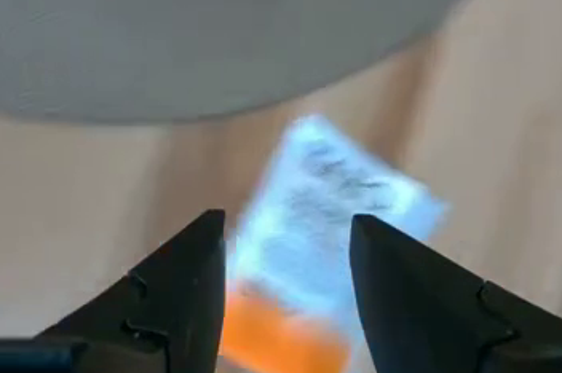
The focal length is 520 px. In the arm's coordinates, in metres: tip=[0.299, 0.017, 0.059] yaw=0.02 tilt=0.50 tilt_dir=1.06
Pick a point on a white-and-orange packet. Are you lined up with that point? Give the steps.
White-and-orange packet: at (315, 233)
Spot straight below the gripper: (238, 224)
Offset right in the picture ≈ 0.026 m
Offset up in the picture ≈ -0.004 m
Picture right, in the arm's axes = (cos(yaw), sin(yaw)) = (cos(0.02), sin(0.02)) = (1.000, 0.020)
Picture up, in the arm's axes = (-sin(yaw), cos(yaw)) = (-0.020, 1.000)
Move = offset right × picture right + offset up × picture up = 0.026 × (1.000, 0.020) + (-0.004) × (-0.020, 1.000) = (0.026, -0.003) m
Target = tip + move = (0.299, 0.017) + (0.026, -0.003) = (0.325, 0.014) m
Distance to move = √(0.026² + (-0.003)²) = 0.026 m
Lined up (within 0.02 m)? 0.026 ≥ 0.02, so no
